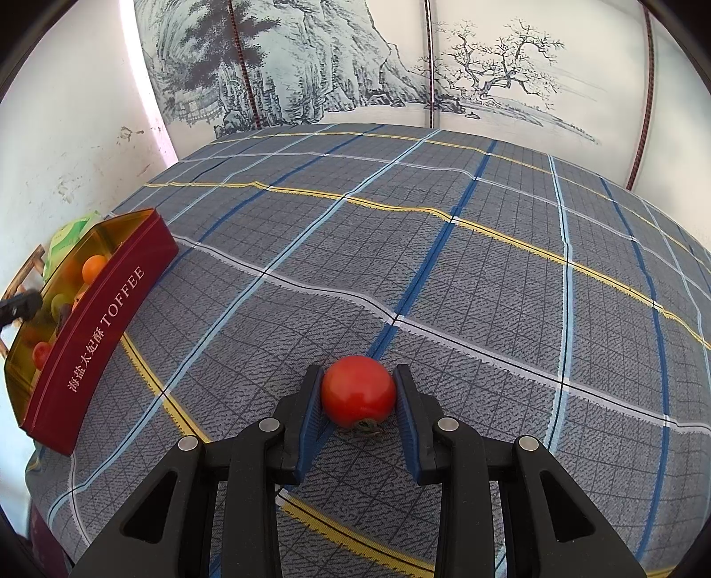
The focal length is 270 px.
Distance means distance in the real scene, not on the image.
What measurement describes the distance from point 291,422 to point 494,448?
6.4cm

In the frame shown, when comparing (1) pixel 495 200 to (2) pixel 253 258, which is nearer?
(2) pixel 253 258

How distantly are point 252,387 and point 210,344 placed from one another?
0.149ft

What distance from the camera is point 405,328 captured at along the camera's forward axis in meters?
0.15

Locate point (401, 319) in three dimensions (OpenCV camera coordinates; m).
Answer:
(0.026, 0.010, 0.151)

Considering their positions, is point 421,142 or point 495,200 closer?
point 495,200

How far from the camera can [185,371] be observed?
0.461ft

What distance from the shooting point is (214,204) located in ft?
0.92

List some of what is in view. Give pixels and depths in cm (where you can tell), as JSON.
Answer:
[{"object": "red tomato-like fruit", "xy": [357, 395], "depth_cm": 9.8}, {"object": "painted screen", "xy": [355, 66], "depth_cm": 45.7}, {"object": "checked tablecloth", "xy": [489, 275], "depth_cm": 16.7}, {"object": "red tin box", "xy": [102, 324]}]

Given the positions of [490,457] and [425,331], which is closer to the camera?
[490,457]

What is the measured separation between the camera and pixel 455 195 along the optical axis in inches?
9.37

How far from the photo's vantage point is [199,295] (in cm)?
18.3

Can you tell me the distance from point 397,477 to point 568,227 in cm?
26.0

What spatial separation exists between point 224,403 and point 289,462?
82mm

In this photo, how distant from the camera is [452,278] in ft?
0.55

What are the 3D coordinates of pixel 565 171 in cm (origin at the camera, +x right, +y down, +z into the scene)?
(32.2, -20.0, 29.4)

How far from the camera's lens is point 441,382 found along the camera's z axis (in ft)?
0.41

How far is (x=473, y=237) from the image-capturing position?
0.19 meters
